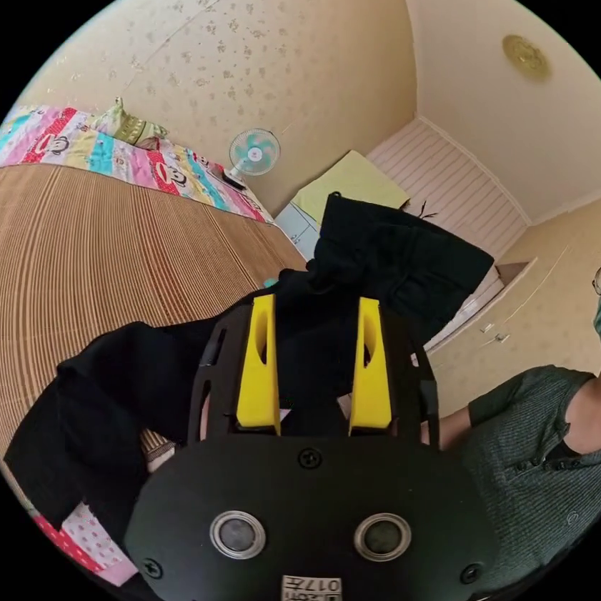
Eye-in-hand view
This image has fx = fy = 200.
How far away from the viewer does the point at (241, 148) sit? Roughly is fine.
52 in or so.

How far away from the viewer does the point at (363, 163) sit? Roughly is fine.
88 in or so.

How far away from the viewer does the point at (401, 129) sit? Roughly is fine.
87 in or so.

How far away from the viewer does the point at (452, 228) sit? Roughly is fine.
78 in or so.

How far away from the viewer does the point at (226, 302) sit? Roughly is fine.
24 in or so.

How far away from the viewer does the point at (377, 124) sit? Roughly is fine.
80 in or so.

